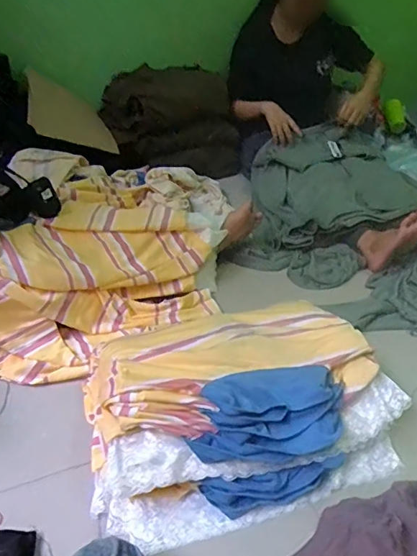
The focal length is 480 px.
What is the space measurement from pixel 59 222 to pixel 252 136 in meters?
0.883

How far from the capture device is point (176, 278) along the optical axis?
1051 millimetres

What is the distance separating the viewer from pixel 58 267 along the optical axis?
0.911 meters

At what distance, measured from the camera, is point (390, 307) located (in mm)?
1072

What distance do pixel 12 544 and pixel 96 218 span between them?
0.644 m

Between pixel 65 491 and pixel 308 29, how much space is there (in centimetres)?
170.2

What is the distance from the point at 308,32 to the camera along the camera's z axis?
5.780ft

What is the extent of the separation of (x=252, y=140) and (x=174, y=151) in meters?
0.287

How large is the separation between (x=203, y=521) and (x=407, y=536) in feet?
0.870

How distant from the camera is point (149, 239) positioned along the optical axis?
106.0 cm

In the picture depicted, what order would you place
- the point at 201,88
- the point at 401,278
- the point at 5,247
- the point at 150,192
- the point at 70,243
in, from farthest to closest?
the point at 201,88
the point at 150,192
the point at 401,278
the point at 70,243
the point at 5,247

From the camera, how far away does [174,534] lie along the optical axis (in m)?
0.645

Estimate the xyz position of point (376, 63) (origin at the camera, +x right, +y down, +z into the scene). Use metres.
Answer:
(0.586, -0.749, 1.664)

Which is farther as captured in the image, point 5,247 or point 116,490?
point 5,247

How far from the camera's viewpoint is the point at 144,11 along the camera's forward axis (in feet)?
4.348

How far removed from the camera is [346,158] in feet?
4.904

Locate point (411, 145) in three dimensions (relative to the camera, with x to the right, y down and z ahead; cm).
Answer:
(80.6, -52.6, 190.2)

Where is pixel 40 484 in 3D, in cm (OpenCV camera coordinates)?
(-24.4, 30.0, 69.8)

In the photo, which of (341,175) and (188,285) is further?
(341,175)

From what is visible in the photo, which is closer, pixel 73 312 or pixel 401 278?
pixel 73 312

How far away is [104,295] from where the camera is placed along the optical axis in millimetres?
962

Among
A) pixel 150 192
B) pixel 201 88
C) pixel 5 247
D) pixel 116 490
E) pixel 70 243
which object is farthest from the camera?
pixel 201 88

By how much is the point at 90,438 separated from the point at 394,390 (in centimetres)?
48.3
